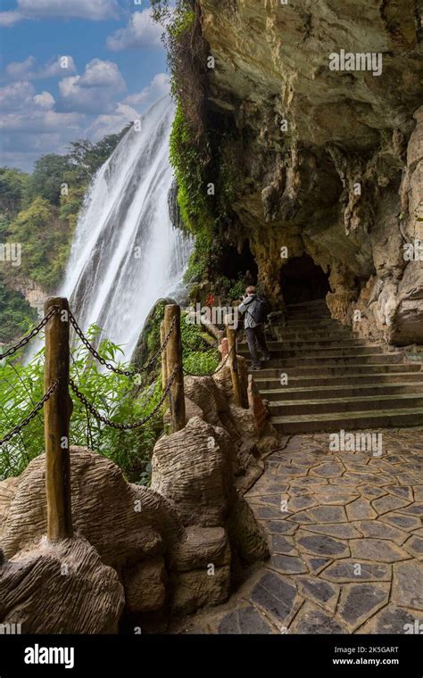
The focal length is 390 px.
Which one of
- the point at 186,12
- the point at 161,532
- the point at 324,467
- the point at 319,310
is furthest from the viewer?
the point at 319,310

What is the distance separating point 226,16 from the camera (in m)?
6.29

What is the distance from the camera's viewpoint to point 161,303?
10195 mm

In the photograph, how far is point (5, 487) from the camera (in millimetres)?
2508

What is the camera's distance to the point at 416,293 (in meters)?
7.46

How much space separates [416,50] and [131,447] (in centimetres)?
609

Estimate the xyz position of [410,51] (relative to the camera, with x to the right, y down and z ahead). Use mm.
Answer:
(2604, -3774, 5098)

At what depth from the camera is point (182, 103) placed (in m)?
9.45

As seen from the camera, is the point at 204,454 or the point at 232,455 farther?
the point at 232,455

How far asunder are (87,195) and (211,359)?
22.2 m

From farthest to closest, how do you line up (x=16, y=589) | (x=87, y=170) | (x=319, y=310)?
(x=87, y=170) → (x=319, y=310) → (x=16, y=589)

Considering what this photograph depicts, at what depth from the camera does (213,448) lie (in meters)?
2.78

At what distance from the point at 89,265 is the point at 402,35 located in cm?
1425

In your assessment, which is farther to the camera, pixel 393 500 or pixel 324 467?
pixel 324 467

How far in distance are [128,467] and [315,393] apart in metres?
3.92

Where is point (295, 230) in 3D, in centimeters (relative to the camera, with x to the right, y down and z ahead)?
(266, -342, 1226)

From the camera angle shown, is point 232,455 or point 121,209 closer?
point 232,455

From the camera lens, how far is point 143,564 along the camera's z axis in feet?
7.06

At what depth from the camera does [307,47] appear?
17.8ft

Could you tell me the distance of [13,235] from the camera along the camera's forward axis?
92.3 feet

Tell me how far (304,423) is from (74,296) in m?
12.8

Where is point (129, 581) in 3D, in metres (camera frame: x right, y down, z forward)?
(-0.44, 1.29, 2.07)

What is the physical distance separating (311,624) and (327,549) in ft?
2.60
